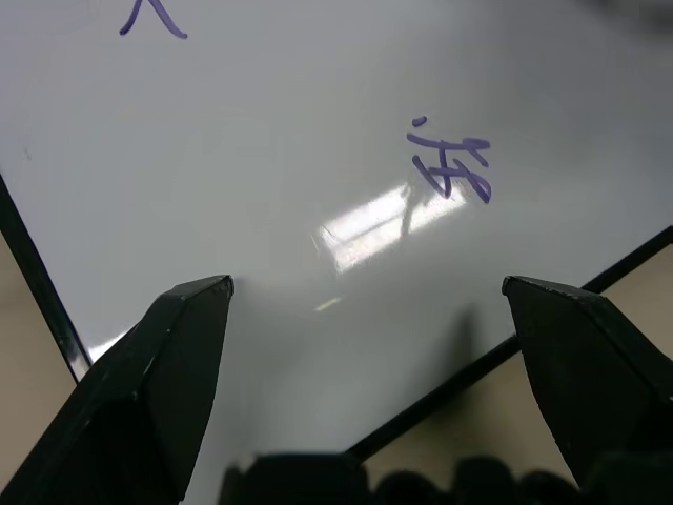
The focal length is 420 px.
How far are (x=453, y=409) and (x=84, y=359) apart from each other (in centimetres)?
9.7

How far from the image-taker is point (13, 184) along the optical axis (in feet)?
0.371

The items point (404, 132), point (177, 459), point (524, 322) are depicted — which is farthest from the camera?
point (404, 132)

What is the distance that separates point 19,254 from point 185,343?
0.069 metres

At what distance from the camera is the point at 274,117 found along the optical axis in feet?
0.421

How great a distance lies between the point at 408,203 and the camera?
0.128 meters

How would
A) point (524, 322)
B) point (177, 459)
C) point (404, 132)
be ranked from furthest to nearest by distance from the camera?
point (404, 132)
point (524, 322)
point (177, 459)

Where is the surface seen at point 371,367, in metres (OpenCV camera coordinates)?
(0.010, 0.031, 0.113)

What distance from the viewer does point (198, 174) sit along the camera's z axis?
121 millimetres

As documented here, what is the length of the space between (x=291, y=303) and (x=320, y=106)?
0.206 feet

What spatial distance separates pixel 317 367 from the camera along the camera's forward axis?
0.367ft

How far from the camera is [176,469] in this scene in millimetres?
68

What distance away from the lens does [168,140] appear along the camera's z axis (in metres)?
0.123

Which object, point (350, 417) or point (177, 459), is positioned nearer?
point (177, 459)

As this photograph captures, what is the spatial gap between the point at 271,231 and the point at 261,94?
45 millimetres

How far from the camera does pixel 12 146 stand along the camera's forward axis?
0.381 feet

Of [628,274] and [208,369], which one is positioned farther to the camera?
[628,274]

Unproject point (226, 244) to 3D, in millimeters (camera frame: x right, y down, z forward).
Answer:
(-31, -3, 117)

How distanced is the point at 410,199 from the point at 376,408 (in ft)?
0.204

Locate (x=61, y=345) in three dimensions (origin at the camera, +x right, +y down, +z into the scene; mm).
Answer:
(-70, 23, 104)

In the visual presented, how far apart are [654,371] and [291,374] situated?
0.079 metres

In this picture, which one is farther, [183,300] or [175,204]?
[175,204]

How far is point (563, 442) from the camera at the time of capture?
79 millimetres
